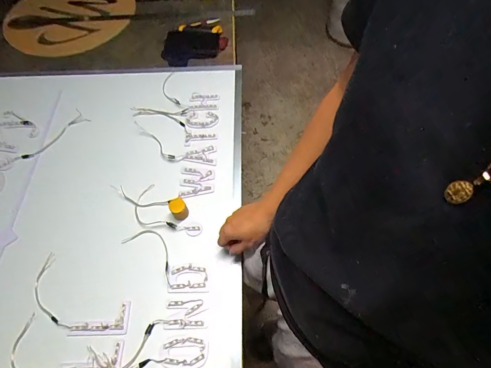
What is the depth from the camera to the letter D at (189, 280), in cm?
58.7
